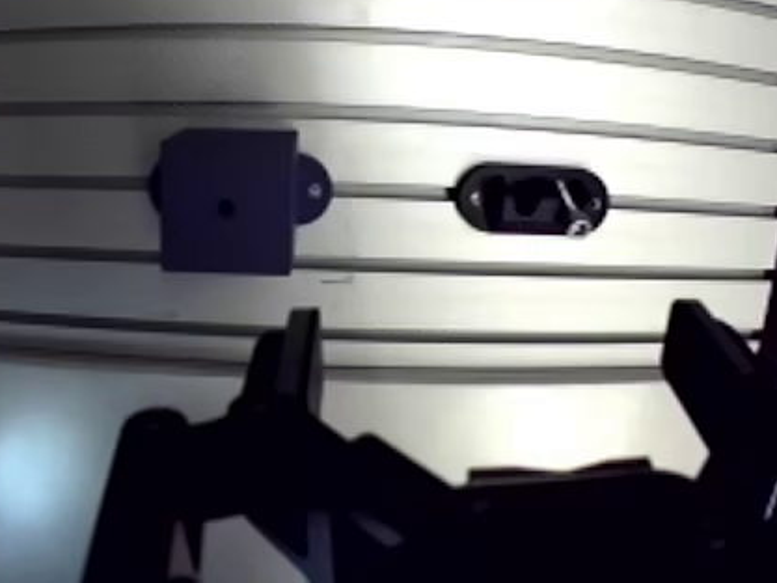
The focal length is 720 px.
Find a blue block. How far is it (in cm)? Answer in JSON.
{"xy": [192, 233], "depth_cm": 39.3}
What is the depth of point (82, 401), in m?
0.48
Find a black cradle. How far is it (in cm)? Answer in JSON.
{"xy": [504, 196], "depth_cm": 44.7}
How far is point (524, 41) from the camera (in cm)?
45.0
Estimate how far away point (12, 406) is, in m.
0.48
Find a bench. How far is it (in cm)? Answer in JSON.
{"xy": [53, 58], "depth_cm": 42.9}
